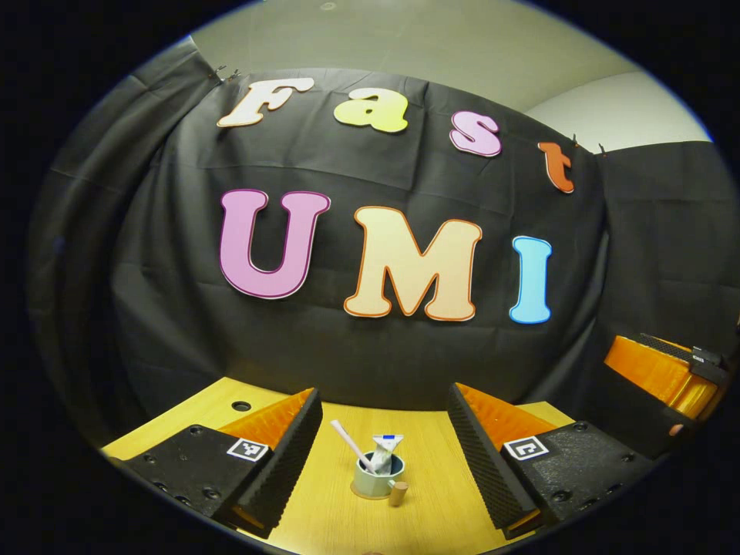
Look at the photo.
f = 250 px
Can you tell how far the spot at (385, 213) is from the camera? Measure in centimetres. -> 62.5
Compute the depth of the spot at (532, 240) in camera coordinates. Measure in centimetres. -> 65.9
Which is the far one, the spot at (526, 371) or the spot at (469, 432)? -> spot at (526, 371)
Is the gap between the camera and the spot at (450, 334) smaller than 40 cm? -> nope
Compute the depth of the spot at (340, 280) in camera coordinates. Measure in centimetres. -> 63.0
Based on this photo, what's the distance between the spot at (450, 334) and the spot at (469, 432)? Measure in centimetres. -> 61.0
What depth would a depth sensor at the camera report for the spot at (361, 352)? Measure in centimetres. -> 65.3
